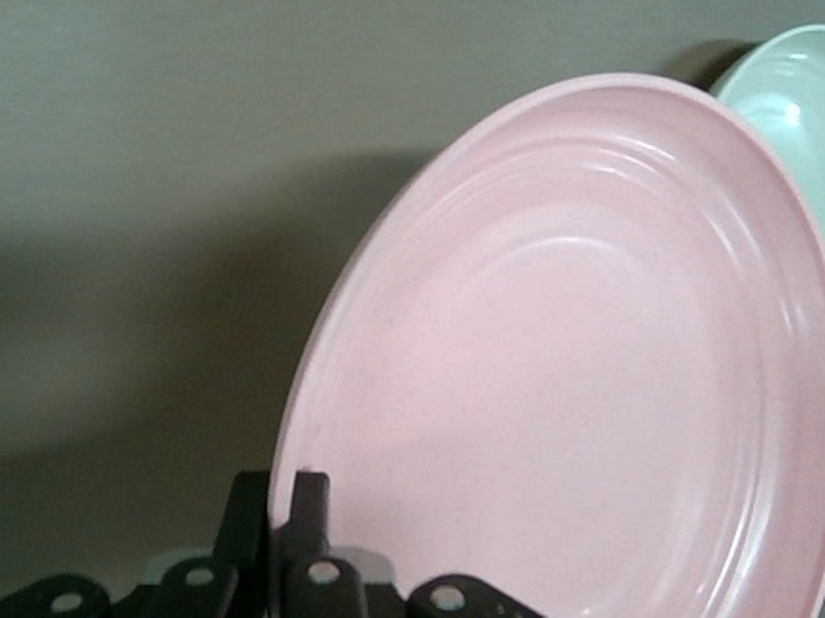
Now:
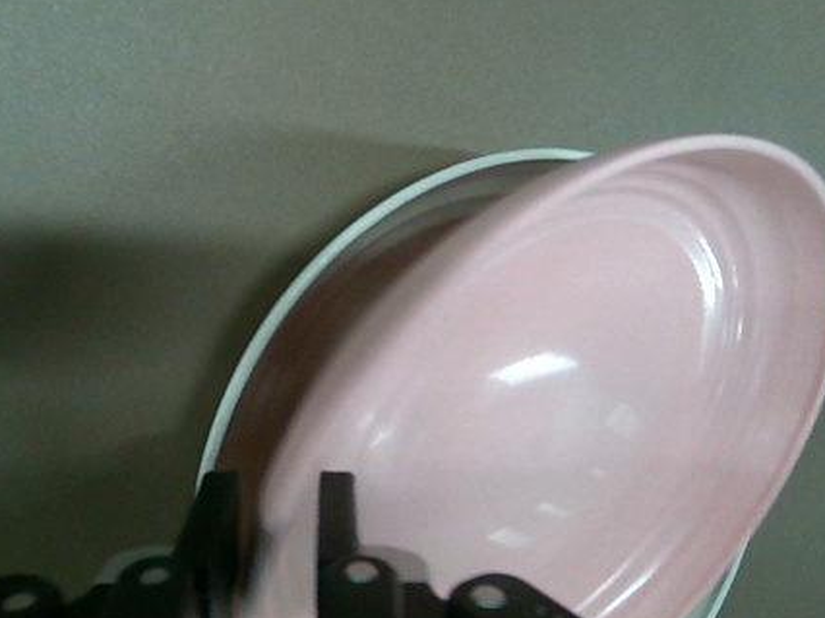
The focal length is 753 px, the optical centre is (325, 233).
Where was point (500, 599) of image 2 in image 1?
on the gripper
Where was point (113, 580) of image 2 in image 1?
on the gripper
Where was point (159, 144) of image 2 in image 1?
[606, 64]
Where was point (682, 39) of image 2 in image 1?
out of view
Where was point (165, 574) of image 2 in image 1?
on the gripper
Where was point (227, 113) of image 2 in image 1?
[632, 39]
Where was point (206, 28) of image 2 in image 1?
out of view
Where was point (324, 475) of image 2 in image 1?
on the gripper
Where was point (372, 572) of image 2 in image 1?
on the gripper
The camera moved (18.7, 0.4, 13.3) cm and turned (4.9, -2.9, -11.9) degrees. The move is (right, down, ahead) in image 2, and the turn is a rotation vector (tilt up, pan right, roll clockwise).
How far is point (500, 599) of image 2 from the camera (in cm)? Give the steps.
In image 1: it moves with the camera, so can't triangulate
Depth ≈ 10.8 cm
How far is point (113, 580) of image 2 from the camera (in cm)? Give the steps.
In image 1: it moves with the camera, so can't triangulate
Depth ≈ 12.0 cm
